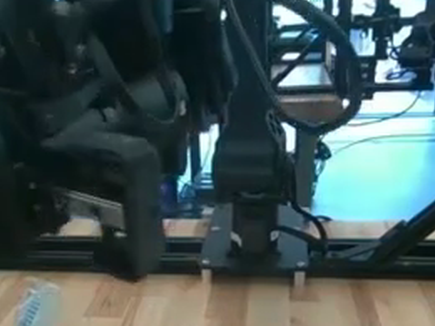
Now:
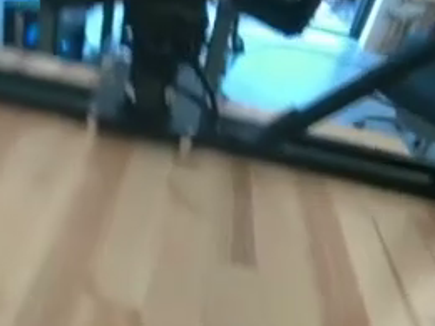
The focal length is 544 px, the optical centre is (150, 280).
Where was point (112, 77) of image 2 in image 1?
[216, 228]
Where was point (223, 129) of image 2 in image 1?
[334, 256]
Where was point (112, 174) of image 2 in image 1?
[234, 320]
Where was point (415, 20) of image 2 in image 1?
out of view
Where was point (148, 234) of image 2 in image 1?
out of view
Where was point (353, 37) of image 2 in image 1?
out of view
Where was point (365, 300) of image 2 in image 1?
out of view
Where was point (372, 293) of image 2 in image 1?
out of view
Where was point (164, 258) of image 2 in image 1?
out of view
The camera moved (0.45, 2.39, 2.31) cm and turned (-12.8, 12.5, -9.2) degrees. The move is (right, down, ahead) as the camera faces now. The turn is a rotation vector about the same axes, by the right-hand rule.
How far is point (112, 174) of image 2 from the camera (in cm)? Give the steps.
In image 1: (234, 320)
Lens distortion: small
Corrected for the turn = (234, 320) rotated by (12.8, -12.5, 9.2) degrees = (117, 201)
Disparity in y = 201 - 174 = 27 px
Pixels from centre = 201 - 280 = -79 px
Depth = (focal length * move down - pixels from centre * move ahead) / disparity = (544 * 2.39 - (-79) * 2.31) / 27 = (1300.16 - (-182.49)) / 27 = 1482.65 / 27 = 54.9 cm
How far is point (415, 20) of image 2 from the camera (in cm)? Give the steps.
In image 1: out of view, so can't triangulate
Estimated depth: about 248.7 cm
